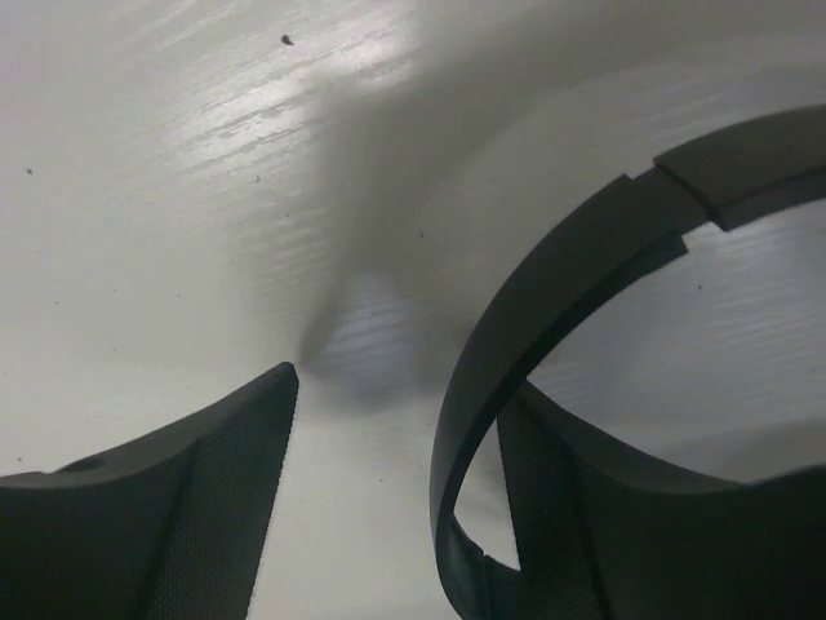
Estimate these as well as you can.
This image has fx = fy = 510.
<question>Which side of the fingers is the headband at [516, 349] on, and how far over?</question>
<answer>Approximately 0.024 m to the right.</answer>
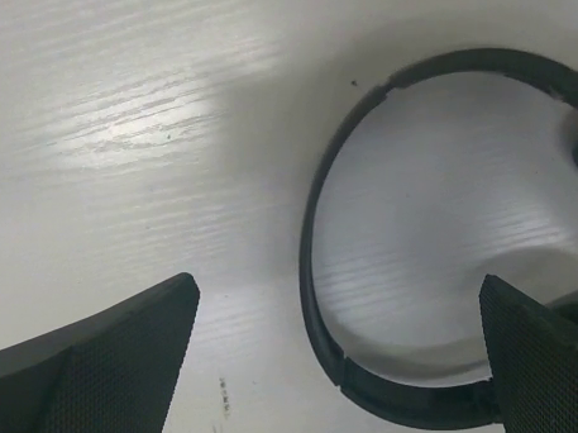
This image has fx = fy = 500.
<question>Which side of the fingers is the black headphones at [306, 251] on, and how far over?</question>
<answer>Approximately 0.016 m to the left.</answer>
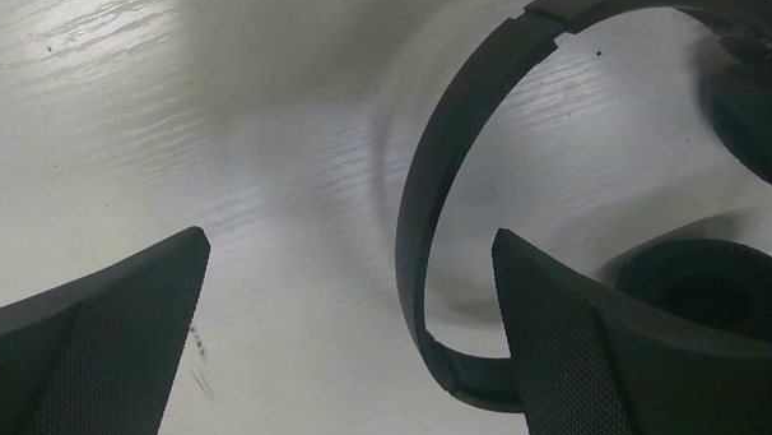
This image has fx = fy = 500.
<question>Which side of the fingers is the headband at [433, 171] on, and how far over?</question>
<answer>Approximately 0.025 m to the right.</answer>
